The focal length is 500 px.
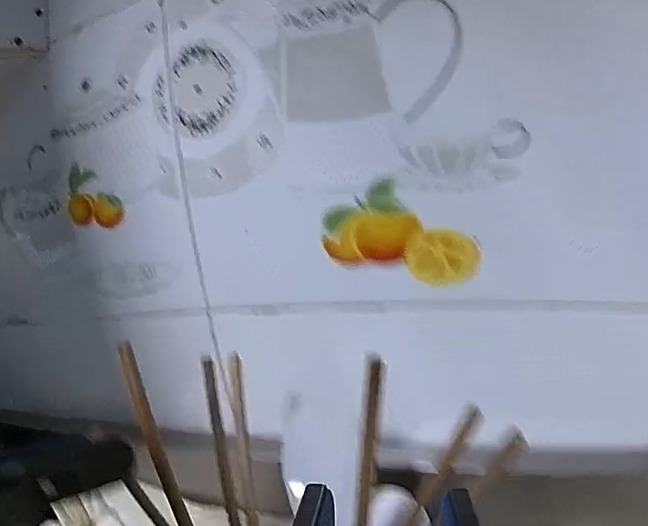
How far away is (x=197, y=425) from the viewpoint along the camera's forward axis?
0.411 metres

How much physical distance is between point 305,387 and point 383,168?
170 mm

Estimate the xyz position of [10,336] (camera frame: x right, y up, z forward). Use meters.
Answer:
(-0.350, -0.062, 0.470)

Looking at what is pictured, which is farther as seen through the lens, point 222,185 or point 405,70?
point 222,185

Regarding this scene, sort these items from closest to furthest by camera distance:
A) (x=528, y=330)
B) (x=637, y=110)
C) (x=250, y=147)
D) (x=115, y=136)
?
(x=637, y=110) → (x=528, y=330) → (x=250, y=147) → (x=115, y=136)

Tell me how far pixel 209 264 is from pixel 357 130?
0.145 m

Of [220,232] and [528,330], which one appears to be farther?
[220,232]

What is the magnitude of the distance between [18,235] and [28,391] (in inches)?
7.41

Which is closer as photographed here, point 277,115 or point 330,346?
point 277,115

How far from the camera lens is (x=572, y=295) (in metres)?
0.283

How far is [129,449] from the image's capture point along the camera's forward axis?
17.2 cm

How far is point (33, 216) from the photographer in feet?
1.337

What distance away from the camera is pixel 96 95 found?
0.352 meters

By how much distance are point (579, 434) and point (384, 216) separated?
204 millimetres

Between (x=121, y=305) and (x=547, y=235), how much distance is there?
0.334 metres

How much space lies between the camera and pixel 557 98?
0.841 ft

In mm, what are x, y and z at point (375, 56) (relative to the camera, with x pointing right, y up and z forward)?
(28, 127, 284)

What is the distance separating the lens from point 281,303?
1.149 ft

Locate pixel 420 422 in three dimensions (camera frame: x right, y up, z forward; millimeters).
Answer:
(69, -115, 341)

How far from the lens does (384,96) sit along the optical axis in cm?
28.9

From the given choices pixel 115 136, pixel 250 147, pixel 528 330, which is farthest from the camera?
pixel 115 136

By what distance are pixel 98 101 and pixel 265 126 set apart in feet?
0.491

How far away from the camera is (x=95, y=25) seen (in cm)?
33.6
